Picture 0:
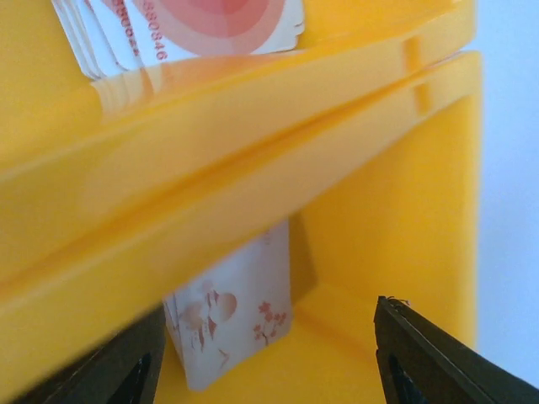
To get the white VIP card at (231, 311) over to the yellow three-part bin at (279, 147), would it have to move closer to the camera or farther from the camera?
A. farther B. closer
B. closer
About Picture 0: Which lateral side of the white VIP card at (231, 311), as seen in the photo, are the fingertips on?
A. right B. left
A. right
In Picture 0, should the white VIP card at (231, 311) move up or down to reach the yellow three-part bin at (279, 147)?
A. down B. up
B. up
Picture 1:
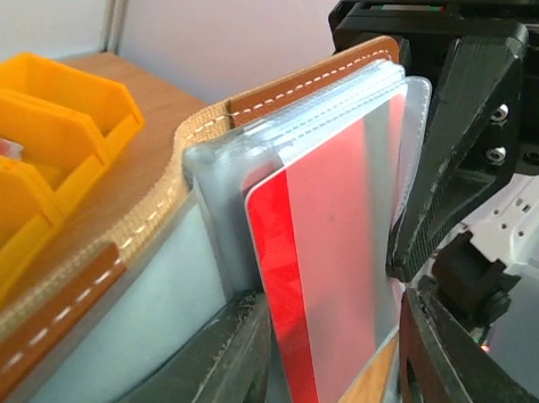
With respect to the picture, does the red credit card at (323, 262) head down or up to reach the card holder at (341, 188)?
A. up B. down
A. up
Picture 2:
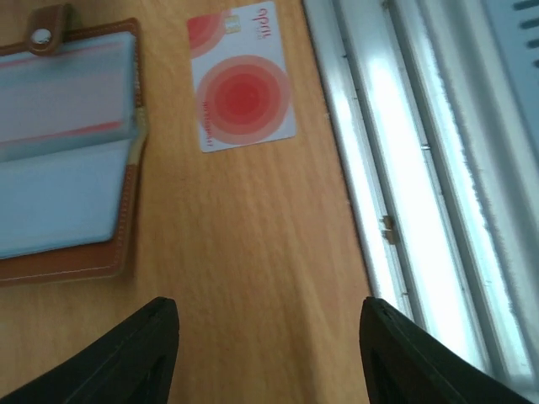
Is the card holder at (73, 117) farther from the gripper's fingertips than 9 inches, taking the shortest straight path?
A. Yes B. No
B. No
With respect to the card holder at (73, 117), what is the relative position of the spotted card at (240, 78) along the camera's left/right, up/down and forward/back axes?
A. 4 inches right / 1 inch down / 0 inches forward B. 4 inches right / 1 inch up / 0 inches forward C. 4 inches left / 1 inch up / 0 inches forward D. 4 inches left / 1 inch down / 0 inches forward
B. 4 inches right / 1 inch up / 0 inches forward
